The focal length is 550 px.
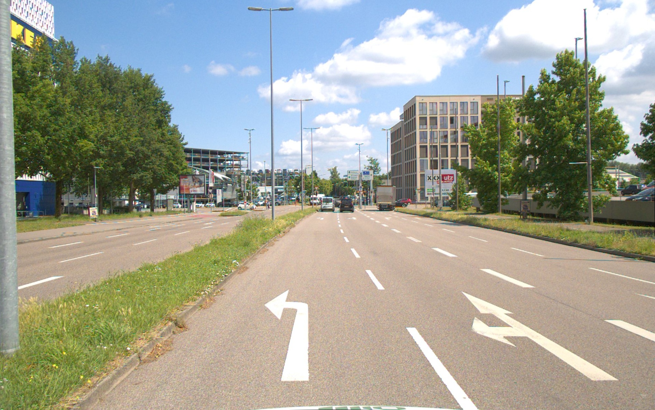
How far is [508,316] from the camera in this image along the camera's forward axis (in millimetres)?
7692

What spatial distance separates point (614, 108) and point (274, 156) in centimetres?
2093

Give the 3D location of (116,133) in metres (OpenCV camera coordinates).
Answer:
(-21.27, -6.42, 54.05)

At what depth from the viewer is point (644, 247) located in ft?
55.8

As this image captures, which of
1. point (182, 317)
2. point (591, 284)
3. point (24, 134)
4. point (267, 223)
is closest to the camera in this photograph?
point (182, 317)

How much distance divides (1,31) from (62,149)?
42.4 metres

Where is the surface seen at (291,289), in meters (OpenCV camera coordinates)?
(-0.74, 1.51, 9.97)

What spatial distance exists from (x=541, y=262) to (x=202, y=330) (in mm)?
11621

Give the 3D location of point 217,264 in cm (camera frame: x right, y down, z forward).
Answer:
(-238, 123, 1132)

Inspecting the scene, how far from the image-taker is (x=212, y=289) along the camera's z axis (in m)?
9.03

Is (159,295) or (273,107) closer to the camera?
(159,295)

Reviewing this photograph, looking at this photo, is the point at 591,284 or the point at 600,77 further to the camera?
the point at 600,77

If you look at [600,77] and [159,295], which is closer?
[159,295]

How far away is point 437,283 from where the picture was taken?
10.9 metres

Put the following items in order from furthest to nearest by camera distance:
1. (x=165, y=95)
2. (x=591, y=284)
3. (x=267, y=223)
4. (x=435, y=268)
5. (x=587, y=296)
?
(x=165, y=95) → (x=267, y=223) → (x=435, y=268) → (x=591, y=284) → (x=587, y=296)

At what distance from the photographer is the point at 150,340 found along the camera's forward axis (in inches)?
222

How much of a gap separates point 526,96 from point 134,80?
55.0 meters

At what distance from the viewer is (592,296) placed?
9.51m

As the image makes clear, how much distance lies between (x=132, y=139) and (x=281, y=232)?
35.1m

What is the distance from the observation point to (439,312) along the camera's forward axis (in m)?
8.06

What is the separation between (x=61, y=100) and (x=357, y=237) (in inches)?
1299

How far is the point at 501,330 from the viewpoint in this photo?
22.4ft

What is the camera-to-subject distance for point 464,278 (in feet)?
38.3
